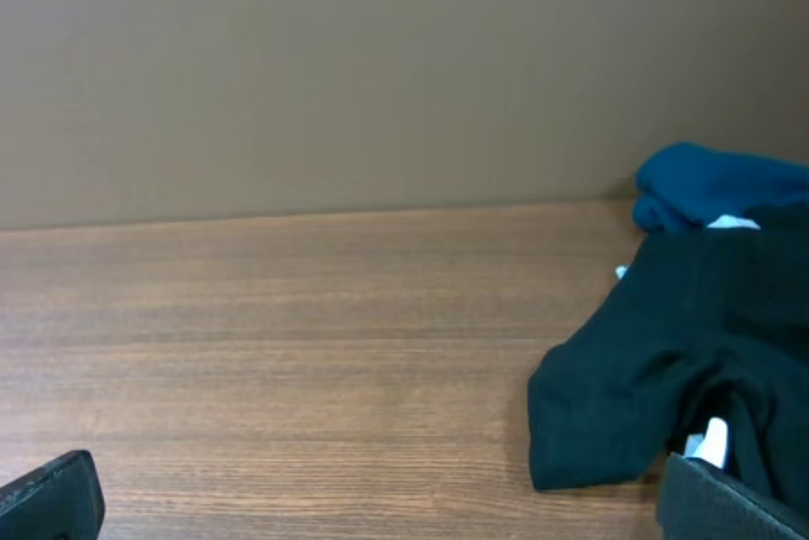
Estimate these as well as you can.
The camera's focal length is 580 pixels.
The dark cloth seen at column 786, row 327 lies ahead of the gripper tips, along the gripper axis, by 8.5 in.
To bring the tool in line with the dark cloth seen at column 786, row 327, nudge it right.
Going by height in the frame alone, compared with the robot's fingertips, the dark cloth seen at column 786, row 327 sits higher.
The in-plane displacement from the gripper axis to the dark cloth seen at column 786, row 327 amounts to 8.8 in right and 3.8 in down.
